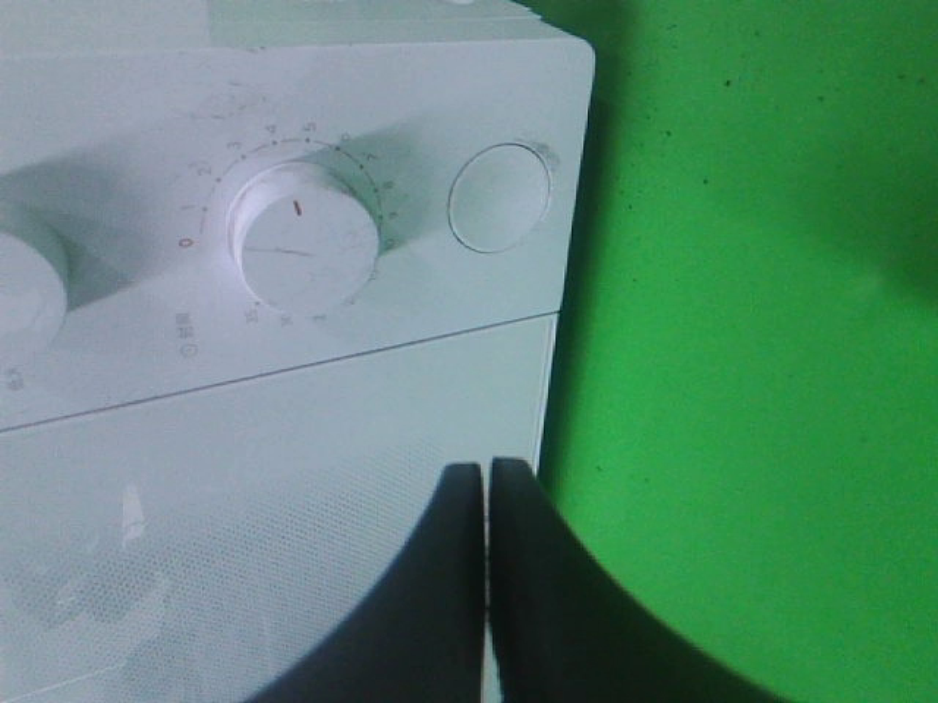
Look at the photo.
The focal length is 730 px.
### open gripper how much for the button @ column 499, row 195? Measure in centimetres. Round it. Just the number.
3

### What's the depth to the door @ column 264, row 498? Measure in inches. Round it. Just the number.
10

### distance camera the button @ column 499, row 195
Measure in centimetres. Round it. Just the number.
22

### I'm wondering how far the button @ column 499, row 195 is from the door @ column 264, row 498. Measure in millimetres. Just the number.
125

